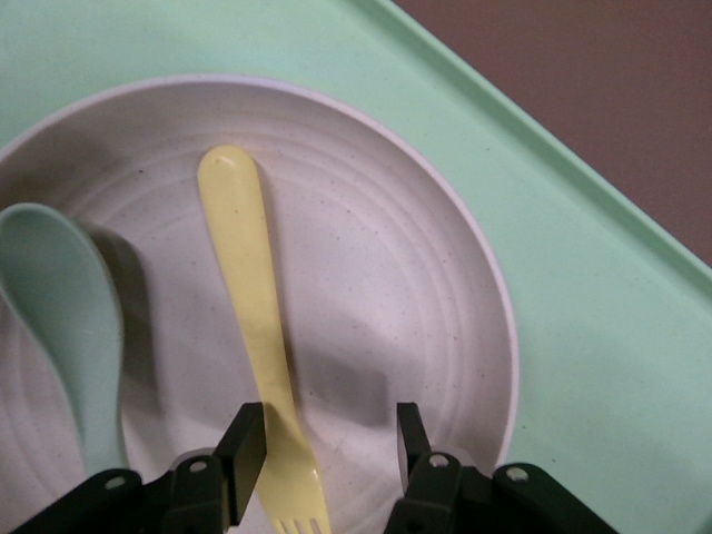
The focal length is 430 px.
[request] Depth to the point at (115,304), please.
1) 125.4 centimeters 2) 14.4 centimeters 3) 60.9 centimeters 4) 29.6 centimeters
[reply] 2) 14.4 centimeters
[request] What's the z-distance of the point at (438,513) from the camera?
1) 8.8 centimeters 2) 12.8 centimeters
[reply] 1) 8.8 centimeters
[request] Can you measure the fork at (254,323) to the pale green spoon at (69,323)?
1) 2.6 centimeters 2) 6.0 centimeters 3) 4.0 centimeters
[reply] 2) 6.0 centimeters
[request] Find the depth of the point at (582,314).
1) 55.8 centimeters 2) 30.9 centimeters 3) 17.1 centimeters
[reply] 3) 17.1 centimeters
[request] Please report the distance between the lens and the pale green spoon at (69,323).
1) 9.3 centimeters 2) 14.2 centimeters
[reply] 2) 14.2 centimeters
[request] Where along the depth axis is the fork at (254,323), counting from the camera?
1) 10.2 centimeters 2) 6.6 centimeters 3) 4.3 centimeters 4) 15.7 centimeters
[reply] 4) 15.7 centimeters
